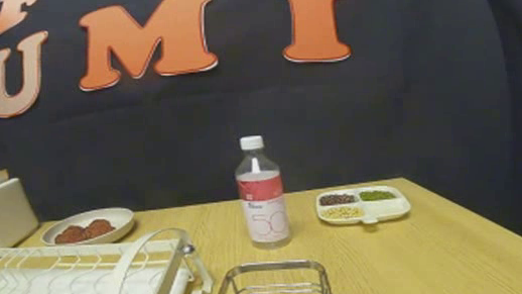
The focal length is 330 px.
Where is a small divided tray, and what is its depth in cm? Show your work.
Pixel: (364, 210)
Endpoints: (316, 210), (408, 201)
Apparent size = √((408 − 316)² + (210 − 201)²) = 92 px
True size ≈ 15.9 cm
Depth = focal length × true size ÷ apparent size = 330 × 15.9 ÷ 92 = 57.0 cm
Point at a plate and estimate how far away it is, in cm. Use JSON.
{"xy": [117, 215], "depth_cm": 61.4}
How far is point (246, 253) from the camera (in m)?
0.466
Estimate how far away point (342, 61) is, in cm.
69.2
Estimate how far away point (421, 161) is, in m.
0.798
